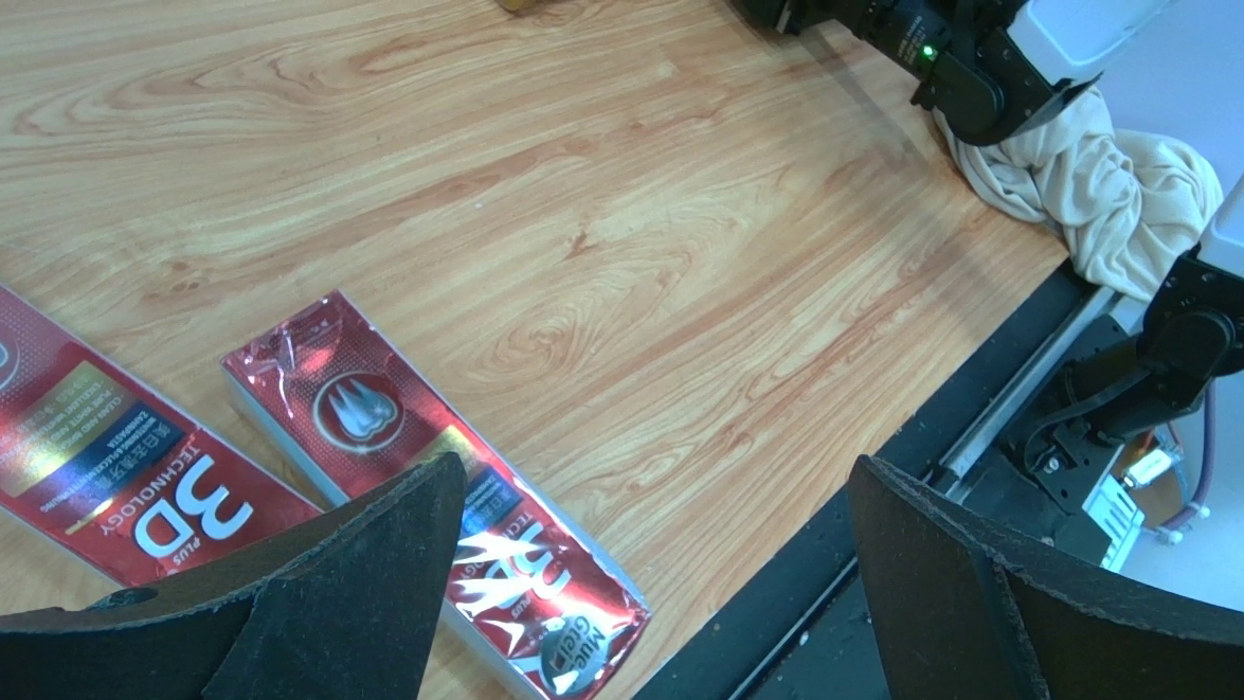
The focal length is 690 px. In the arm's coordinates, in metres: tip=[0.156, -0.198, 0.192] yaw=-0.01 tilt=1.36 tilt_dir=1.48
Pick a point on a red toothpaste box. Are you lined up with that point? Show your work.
Red toothpaste box: at (544, 610)
Spot straight below the gripper: (524, 592)
Error right in the picture ≈ 0.009 m
Error up in the picture ≈ -0.006 m
Picture right, in the arm's axes = (cos(yaw), sin(yaw)) = (cos(-0.01), sin(-0.01)) = (1.000, -0.010)
Picture up, in the arm's axes = (-sin(yaw), cos(yaw)) = (0.010, 1.000)
Move = error right × picture right + error up × picture up = 0.009 × (1.000, -0.010) + (-0.006) × (0.010, 1.000) = (0.009, -0.006) m
Target = tip + move = (0.156, -0.198) + (0.009, -0.006) = (0.165, -0.204) m
Distance to move = √(0.009² + (-0.006)²) = 0.011 m
Lined up (within 0.02 m)? 0.011 < 0.02, so yes
